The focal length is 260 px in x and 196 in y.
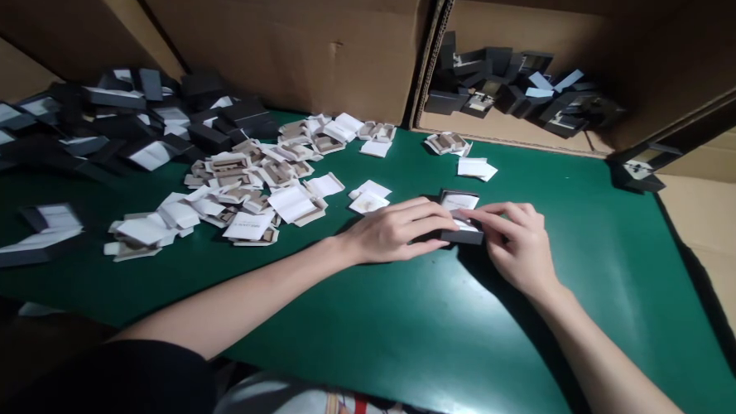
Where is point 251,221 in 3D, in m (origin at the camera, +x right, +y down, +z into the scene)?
(-0.132, 0.021, 0.313)

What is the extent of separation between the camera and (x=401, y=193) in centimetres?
36.7

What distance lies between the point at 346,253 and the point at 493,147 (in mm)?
329

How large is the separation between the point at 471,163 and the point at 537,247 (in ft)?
0.627

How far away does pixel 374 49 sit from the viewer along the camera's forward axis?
0.288 m

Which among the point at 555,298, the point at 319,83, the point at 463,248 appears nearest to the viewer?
the point at 555,298

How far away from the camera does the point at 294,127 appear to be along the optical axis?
0.399m

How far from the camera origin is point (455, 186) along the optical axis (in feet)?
1.234

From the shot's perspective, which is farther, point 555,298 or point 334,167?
point 334,167

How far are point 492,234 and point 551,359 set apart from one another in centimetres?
16.3

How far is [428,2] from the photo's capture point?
0.226 metres

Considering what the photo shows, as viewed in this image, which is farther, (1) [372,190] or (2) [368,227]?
(1) [372,190]

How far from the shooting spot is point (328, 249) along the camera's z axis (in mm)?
293

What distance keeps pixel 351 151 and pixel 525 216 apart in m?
0.265

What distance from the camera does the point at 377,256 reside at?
0.938ft

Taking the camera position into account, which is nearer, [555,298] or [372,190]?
[555,298]

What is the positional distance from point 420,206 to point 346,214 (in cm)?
11.5

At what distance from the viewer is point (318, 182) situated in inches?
14.53

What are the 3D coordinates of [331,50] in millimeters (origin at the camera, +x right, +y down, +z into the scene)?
(-47, -263, 300)

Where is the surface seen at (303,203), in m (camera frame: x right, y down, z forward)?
(-0.080, -0.007, 0.333)

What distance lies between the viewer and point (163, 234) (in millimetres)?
301

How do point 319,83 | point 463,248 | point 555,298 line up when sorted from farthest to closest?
point 319,83 → point 463,248 → point 555,298

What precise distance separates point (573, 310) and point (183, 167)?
0.538 metres
